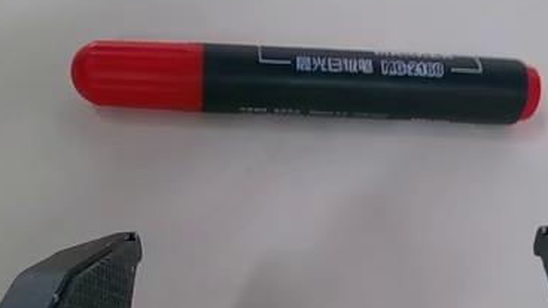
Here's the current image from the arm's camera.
### How wide is the red marker at [303, 82], so I know how far to open the claw?
1.6 cm

### What would a ruler say the red marker at [303, 82] is, lengthwise?
11.9 cm

### What distance separates the red marker at [303, 82] from the camera?
14.4 cm

